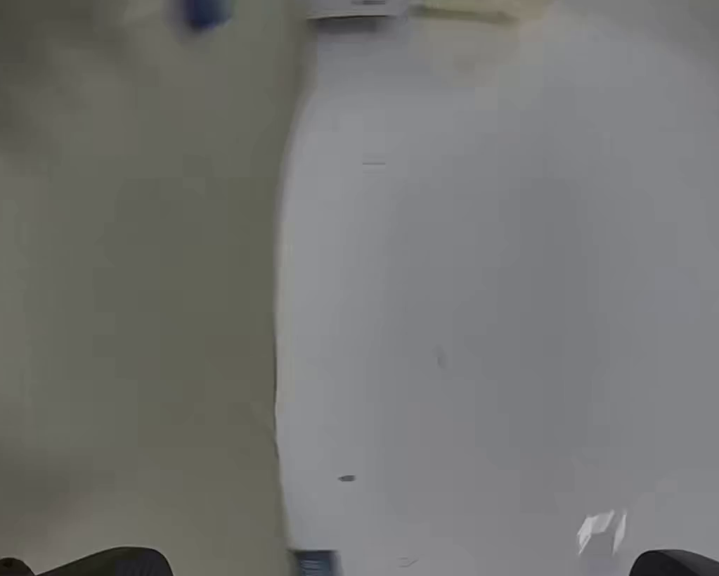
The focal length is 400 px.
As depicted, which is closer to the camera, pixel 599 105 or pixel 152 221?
pixel 152 221

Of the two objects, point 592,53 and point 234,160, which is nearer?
point 234,160

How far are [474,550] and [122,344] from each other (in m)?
1.078

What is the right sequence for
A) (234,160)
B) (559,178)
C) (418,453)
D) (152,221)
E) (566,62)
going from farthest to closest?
1. (566,62)
2. (559,178)
3. (418,453)
4. (234,160)
5. (152,221)

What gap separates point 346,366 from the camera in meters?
1.120

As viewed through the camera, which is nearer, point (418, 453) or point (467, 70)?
point (418, 453)

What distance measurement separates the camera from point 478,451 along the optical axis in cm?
102.8

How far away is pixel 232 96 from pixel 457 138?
853 millimetres

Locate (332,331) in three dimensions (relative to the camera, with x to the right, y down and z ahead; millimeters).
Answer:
(-78, 124, 1147)

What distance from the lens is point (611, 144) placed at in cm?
123.4

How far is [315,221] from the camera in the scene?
1239 mm

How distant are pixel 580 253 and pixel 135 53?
1.229 meters

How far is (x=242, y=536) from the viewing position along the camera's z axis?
24.05 inches

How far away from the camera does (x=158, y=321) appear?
46.4cm

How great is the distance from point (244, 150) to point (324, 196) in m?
0.528

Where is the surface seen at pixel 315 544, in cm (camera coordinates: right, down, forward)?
(-14.9, 73.6, 100.1)

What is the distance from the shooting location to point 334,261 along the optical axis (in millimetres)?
1201

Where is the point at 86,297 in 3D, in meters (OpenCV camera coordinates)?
(-0.265, -0.002, 0.334)

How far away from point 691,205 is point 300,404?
155.8 cm

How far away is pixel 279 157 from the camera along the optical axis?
985 millimetres

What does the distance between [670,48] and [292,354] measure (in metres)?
2.210

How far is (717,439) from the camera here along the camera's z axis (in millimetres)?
937

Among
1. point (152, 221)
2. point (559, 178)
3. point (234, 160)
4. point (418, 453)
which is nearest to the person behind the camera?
point (152, 221)
